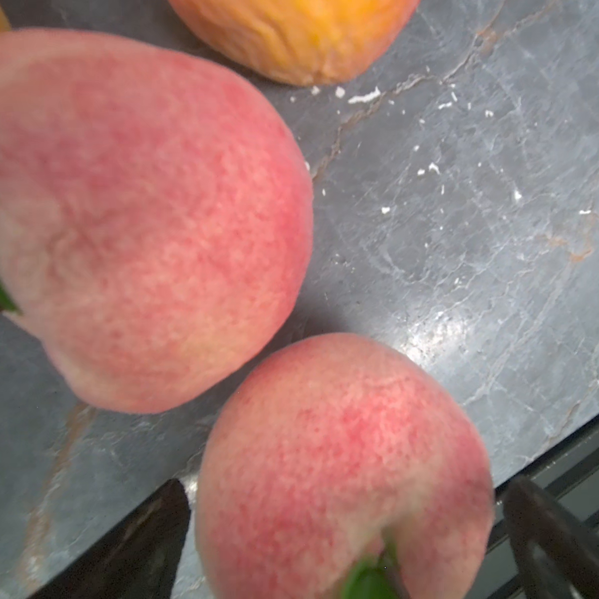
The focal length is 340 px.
Query: Is the wrinkled orange-red peach at column 306, row 42 positioned less than 15 cm from the arm's fingertips?
Result: Yes.
